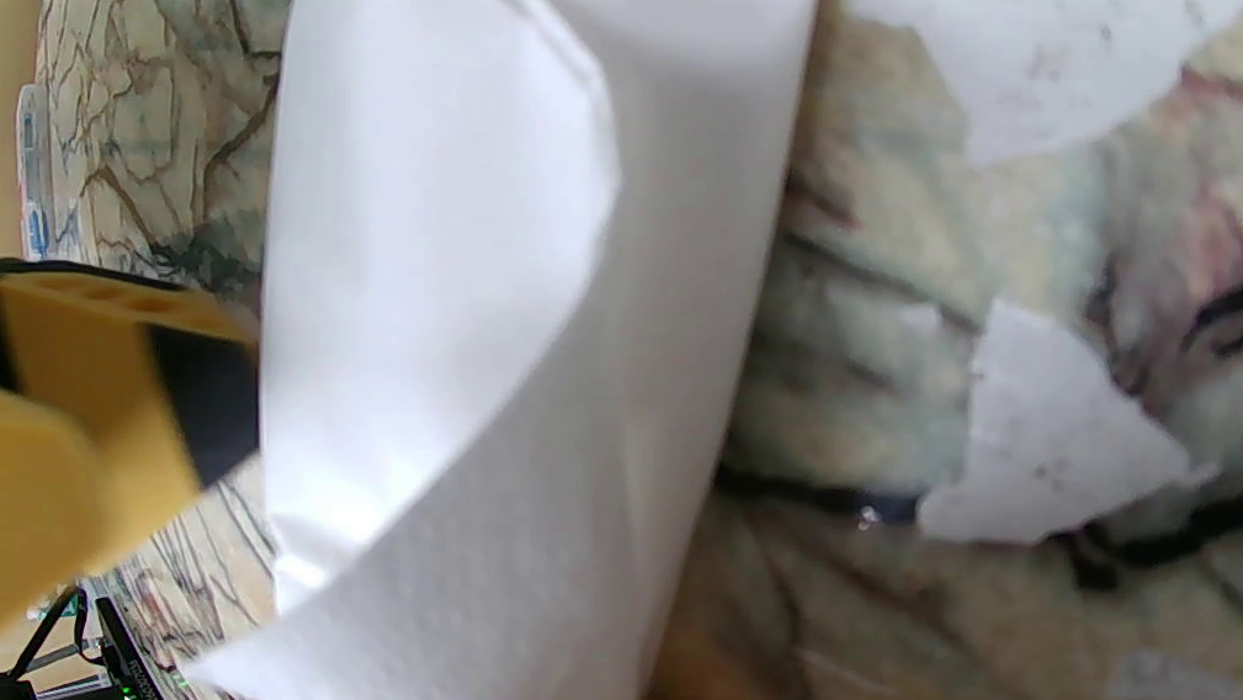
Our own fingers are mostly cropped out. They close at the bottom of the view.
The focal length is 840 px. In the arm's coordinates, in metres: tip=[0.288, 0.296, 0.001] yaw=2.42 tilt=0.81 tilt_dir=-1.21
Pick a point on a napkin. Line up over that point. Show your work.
Napkin: pixel (536, 109)
Spot straight below the gripper: (639, 668)
Error right in the picture ≈ 0.003 m
Error up in the picture ≈ 0.064 m
Picture right, in the arm's axes = (cos(yaw), sin(yaw)) = (cos(2.42), sin(2.42)) = (-0.751, 0.661)
Picture up, in the arm's axes = (-sin(yaw), cos(yaw)) = (-0.661, -0.751)
Move = error right × picture right + error up × picture up = 0.003 × (-0.751, 0.661) + 0.064 × (-0.661, -0.751) = (-0.045, -0.046) m
New position = tip + move = (0.288, 0.296) + (-0.045, -0.046) = (0.243, 0.250) m
Length of the move = √((-0.045)² + (-0.046)²) = 0.064 m
Already lined up (within 0.02 m)? 0.064 ≥ 0.02, so no
